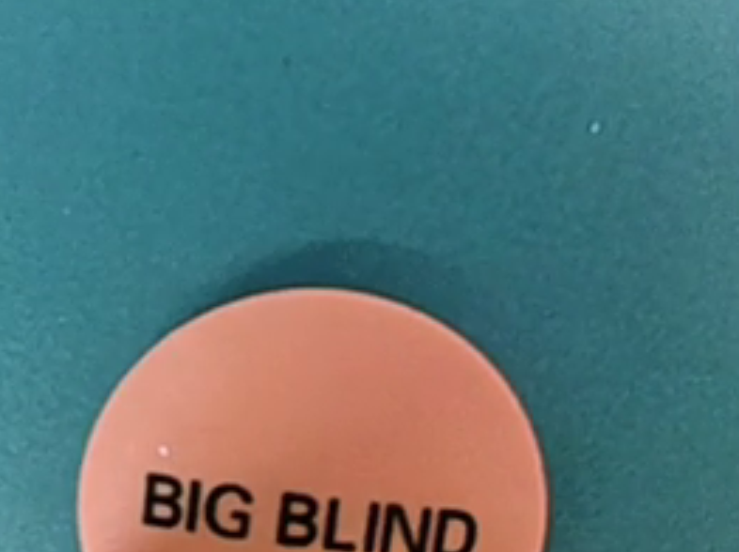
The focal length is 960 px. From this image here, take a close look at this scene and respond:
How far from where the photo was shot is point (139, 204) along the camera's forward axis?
10.3cm

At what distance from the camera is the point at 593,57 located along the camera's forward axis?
0.102m

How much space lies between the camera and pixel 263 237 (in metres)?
0.103

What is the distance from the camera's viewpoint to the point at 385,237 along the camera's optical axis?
102mm

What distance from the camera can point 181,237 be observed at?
10.3 cm

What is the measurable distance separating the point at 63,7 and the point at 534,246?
0.197ft

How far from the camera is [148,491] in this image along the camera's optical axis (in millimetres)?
98

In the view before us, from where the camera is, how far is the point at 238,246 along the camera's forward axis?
103 millimetres

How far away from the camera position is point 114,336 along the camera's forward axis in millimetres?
103

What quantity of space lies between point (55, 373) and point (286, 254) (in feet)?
0.097

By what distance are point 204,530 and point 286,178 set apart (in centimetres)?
3.9

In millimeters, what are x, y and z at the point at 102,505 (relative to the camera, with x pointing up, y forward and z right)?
(-25, 98, -28)

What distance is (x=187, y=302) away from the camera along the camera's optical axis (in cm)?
10.3

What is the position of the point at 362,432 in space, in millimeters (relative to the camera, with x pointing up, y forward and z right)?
(-16, 98, -1)

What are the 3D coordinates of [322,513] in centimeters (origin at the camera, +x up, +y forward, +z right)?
(-2.5, 9.7, -0.5)

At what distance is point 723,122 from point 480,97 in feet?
0.091

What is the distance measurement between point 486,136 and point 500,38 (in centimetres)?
1.1
